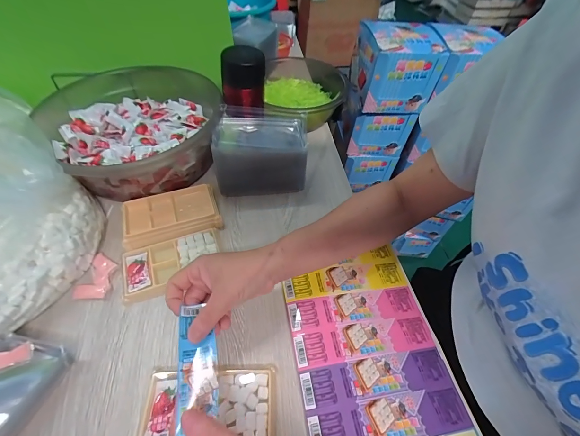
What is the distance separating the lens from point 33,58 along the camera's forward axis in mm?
533

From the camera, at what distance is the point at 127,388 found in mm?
310

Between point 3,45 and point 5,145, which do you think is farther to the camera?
point 3,45

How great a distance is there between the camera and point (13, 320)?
321mm

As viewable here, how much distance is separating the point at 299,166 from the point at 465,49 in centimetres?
46.6

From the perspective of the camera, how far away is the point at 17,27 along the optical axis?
0.474 m

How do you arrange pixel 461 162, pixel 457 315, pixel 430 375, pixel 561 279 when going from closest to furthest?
pixel 561 279
pixel 461 162
pixel 430 375
pixel 457 315

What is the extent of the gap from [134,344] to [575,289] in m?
0.419

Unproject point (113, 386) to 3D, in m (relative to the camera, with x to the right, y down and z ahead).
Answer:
(-0.192, 0.183, 0.313)

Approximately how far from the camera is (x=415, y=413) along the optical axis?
299 mm

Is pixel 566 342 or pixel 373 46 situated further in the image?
pixel 373 46

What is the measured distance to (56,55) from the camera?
530 millimetres

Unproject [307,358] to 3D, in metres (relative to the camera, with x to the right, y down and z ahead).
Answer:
(0.020, 0.159, 0.328)

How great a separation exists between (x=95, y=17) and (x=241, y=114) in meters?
0.255

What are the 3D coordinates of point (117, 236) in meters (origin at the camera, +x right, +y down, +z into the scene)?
(-0.273, 0.029, 0.454)

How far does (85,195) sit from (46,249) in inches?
3.65

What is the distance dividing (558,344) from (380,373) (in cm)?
16.6

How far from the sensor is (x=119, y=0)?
0.386 m

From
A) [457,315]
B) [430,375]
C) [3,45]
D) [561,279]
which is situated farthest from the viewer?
[3,45]

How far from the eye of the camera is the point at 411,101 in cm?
65.8

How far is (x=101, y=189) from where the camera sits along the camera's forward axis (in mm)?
445

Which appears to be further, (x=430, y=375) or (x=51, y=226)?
(x=51, y=226)

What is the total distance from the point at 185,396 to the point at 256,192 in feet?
1.005
